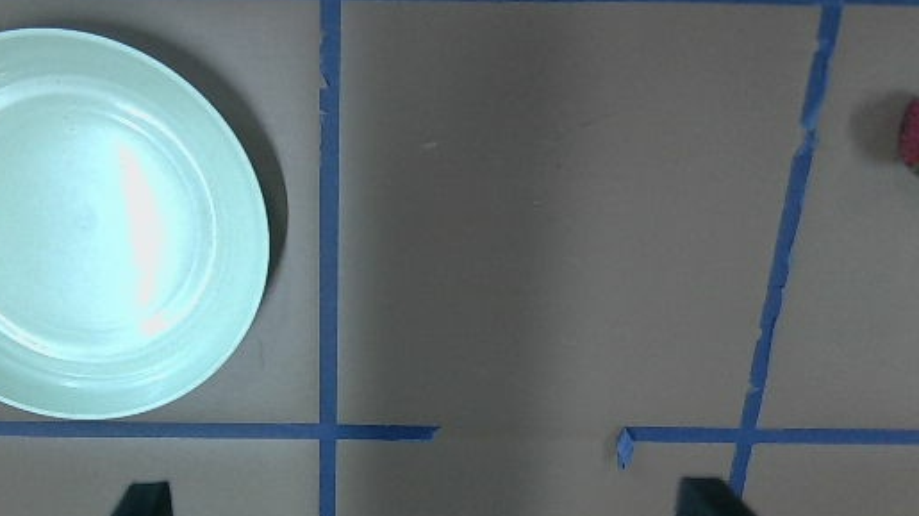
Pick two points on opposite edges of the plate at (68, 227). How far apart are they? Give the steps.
True size ≈ 19.6 cm
Edges: (65, 31), (65, 416)
Apparent size = 416 - 31 = 385 px
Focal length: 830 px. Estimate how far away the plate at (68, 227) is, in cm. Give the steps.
Depth = focal length * true size / apparent size = 830 * 19.6 / 385 = 42.3 cm
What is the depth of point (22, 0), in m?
0.39
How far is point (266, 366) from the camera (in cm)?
45.9
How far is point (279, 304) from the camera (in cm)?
44.7
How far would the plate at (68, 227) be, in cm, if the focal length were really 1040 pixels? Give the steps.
Depth = focal length * true size / apparent size = 1040 * 19.6 / 385 = 52.9 cm
